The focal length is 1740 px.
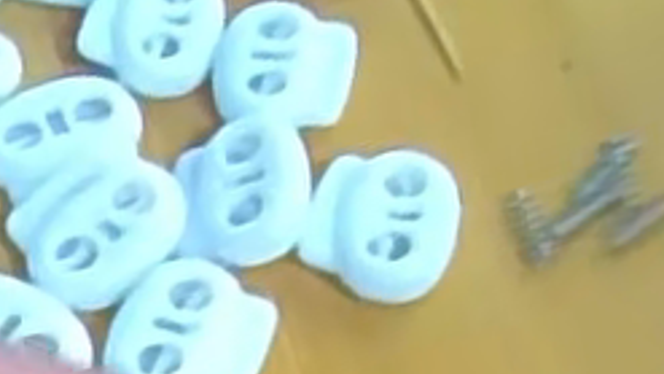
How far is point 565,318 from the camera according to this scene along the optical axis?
0.22 m

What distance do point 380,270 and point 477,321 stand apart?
0.045 ft

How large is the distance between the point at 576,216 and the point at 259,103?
4.4 cm

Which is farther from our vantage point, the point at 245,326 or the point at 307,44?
the point at 307,44

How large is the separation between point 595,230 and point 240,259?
46 millimetres

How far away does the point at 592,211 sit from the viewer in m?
0.23

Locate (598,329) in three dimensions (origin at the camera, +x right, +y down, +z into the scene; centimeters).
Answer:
(3.3, 1.8, 22.1)

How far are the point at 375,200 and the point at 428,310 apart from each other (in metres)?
0.02

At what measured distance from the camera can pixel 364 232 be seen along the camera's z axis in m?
0.22

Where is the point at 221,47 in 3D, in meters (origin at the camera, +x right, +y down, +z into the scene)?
(-0.015, -0.019, 0.241)

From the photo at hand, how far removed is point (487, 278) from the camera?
0.736 ft

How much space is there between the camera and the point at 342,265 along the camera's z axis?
221 millimetres

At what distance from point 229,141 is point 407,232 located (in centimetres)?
2.7

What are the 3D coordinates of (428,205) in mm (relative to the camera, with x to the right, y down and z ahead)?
(12, 2, 224)

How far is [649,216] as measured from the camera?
0.753ft

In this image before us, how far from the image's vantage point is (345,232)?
222 mm

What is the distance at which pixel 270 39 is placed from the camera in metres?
0.24

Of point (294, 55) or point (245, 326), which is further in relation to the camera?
point (294, 55)

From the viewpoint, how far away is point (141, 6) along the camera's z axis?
24.4 centimetres
